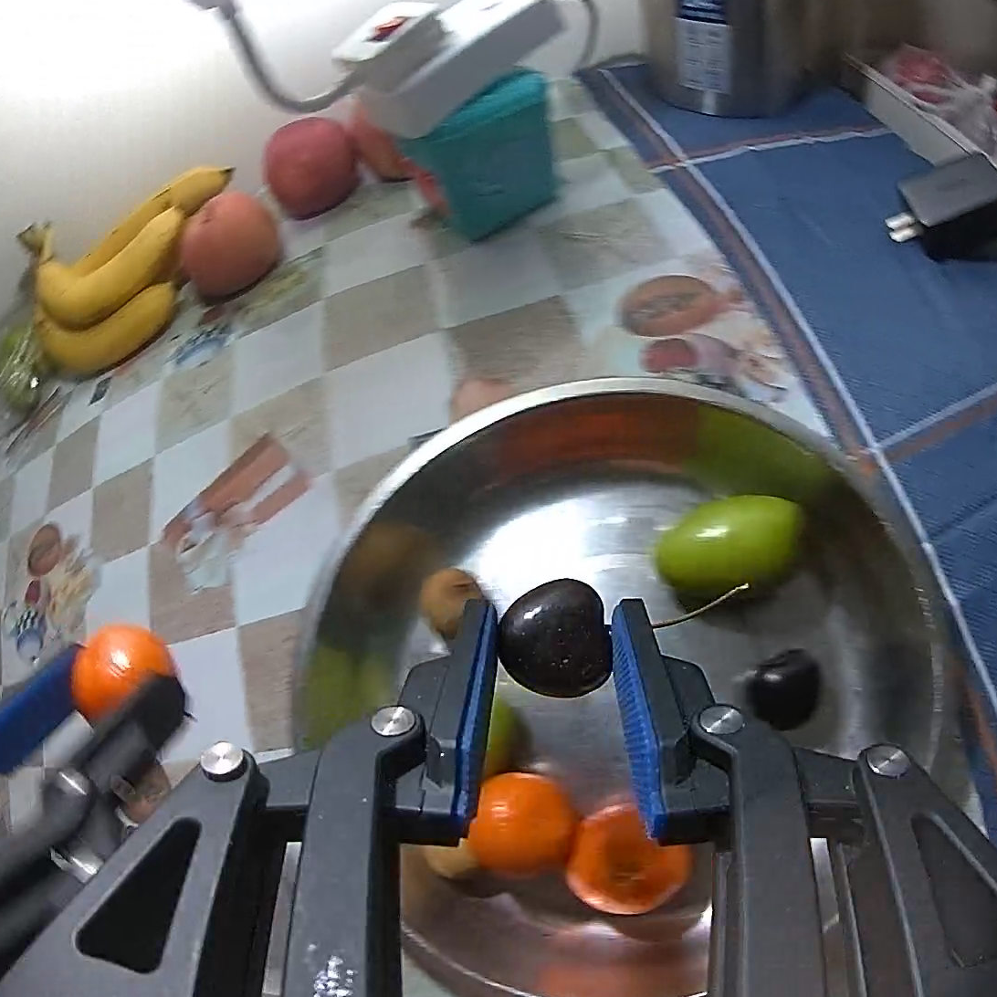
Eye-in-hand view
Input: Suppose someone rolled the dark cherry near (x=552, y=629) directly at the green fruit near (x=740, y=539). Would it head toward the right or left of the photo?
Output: right
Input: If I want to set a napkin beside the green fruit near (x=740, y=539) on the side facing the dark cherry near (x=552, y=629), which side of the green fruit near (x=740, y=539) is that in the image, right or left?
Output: left
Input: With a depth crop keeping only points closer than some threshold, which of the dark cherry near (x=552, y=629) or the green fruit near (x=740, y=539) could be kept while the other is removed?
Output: the dark cherry
